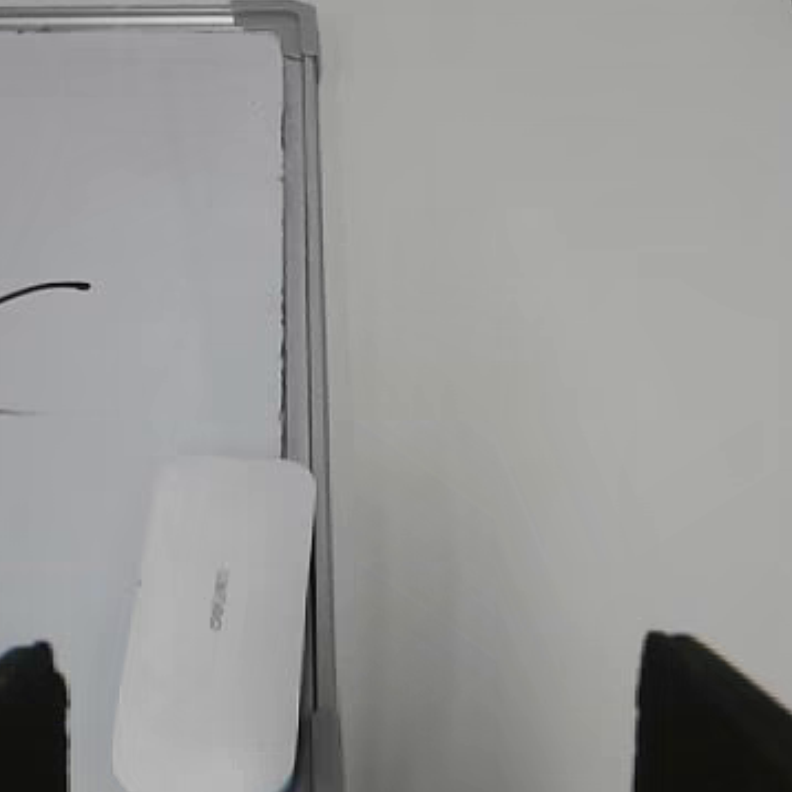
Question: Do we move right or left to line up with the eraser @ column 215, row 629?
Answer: left

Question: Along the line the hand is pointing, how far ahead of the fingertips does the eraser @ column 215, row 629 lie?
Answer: 0.222 m

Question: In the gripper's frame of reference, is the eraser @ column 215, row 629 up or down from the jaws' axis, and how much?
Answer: down: 0.127 m

